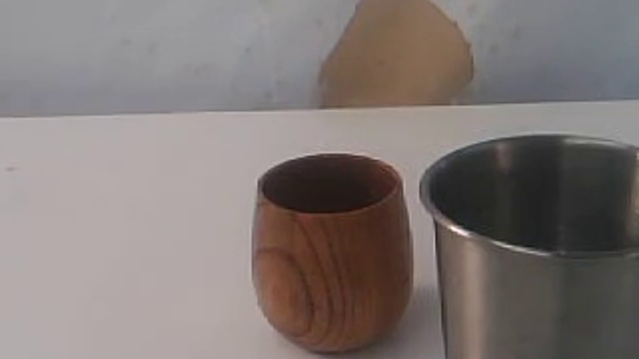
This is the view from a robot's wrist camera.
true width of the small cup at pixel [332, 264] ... 6.7cm
